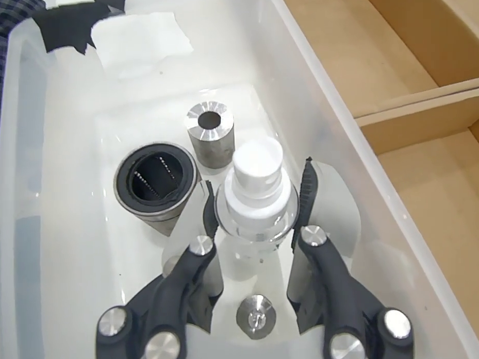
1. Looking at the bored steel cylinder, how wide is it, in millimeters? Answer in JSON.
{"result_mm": 33}
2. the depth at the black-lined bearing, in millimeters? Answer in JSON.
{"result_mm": 192}
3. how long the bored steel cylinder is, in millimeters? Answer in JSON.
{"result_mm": 57}
